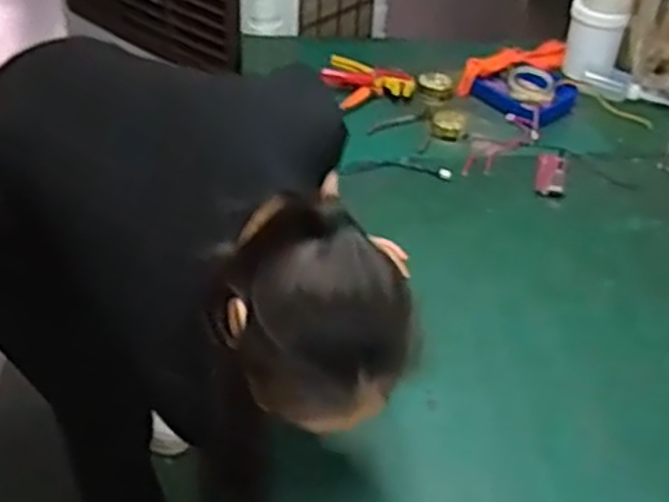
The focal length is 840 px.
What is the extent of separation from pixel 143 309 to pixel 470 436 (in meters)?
0.49

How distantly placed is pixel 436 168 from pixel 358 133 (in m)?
0.17

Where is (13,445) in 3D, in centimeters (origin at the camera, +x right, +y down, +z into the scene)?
(-62.5, 38.0, 168.3)

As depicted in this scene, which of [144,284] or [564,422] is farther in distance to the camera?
[144,284]

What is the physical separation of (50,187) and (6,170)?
60 mm

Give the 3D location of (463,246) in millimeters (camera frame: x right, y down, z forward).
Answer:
(198, -6, 1279)

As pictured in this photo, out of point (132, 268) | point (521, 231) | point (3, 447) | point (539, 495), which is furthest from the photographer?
point (3, 447)

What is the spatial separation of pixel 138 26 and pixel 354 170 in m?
0.97

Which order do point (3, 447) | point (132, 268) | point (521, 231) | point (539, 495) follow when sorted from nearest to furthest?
point (539, 495), point (132, 268), point (521, 231), point (3, 447)

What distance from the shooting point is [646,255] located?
1271 millimetres

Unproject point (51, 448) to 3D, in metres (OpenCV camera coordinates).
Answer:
(-0.541, 0.380, 1.654)

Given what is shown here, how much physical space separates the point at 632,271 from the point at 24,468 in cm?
118.2

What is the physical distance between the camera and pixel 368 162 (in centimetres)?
145.4

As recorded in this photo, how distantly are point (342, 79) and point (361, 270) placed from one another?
3.086ft

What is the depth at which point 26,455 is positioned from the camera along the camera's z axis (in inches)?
65.31

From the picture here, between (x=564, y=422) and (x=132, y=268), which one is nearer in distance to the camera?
(x=564, y=422)

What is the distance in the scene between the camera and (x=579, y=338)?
112.3 centimetres

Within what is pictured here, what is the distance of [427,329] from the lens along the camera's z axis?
111.2 cm

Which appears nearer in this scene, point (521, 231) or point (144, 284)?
point (144, 284)

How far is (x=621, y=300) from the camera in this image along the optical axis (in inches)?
46.63

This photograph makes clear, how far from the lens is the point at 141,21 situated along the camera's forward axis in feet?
6.96

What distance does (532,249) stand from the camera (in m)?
1.28

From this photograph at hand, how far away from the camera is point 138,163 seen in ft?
3.65
